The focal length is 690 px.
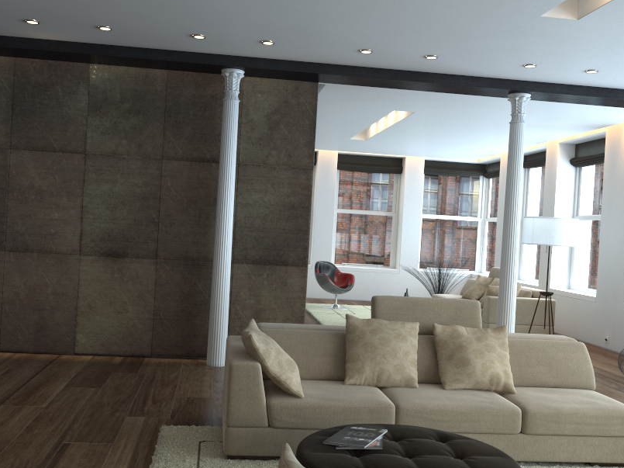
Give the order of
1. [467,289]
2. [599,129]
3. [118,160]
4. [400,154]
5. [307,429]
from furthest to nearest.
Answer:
1. [400,154]
2. [467,289]
3. [599,129]
4. [118,160]
5. [307,429]

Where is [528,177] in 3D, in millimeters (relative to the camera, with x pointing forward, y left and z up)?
(12894, -4019, 1052)

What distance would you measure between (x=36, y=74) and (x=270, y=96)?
232 centimetres

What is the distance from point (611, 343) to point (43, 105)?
25.1ft

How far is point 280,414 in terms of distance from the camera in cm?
399

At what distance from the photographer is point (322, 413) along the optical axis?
402cm

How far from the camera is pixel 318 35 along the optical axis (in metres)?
5.72

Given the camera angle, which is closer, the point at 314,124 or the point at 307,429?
the point at 307,429

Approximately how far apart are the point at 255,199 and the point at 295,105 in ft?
3.45

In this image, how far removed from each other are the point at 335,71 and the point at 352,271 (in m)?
7.79

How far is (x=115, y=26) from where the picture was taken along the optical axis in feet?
18.9

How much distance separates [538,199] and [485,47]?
7.17 meters

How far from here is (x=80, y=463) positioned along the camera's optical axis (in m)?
3.81

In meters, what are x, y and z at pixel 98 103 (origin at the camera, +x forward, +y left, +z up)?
(6.79, 2.12, 1.30)

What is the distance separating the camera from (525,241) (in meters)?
9.25

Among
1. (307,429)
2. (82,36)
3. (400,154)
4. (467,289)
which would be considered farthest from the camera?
(400,154)

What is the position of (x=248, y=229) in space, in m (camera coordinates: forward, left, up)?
(7.01, 0.65, 0.05)

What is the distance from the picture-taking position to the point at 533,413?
13.8 feet

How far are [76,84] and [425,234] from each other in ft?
30.5

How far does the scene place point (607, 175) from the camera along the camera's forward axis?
31.6 feet

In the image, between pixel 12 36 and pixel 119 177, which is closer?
pixel 12 36

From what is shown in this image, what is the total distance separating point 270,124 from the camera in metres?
7.03

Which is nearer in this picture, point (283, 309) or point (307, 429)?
point (307, 429)
